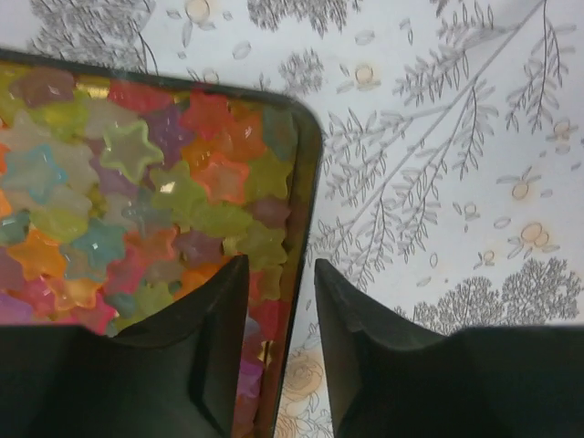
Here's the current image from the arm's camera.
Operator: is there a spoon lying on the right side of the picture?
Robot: no, there isn't
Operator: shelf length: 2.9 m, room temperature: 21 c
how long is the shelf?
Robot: 2.9 m
Operator: In terms of distance to the camera, which is greater: the spot at pixel <80, 104> or the spot at pixel <370, 262>?
Robot: the spot at pixel <370, 262>
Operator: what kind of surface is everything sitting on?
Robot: a white surface with a grey and tan plant print
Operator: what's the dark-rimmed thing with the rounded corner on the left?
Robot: it looks like a tray or container full of colorful star-shaped pieces.
Operator: Of the two, the candies at <137, 182> and the spot at pixel <342, 326>, which one is farther back?
Robot: the candies at <137, 182>
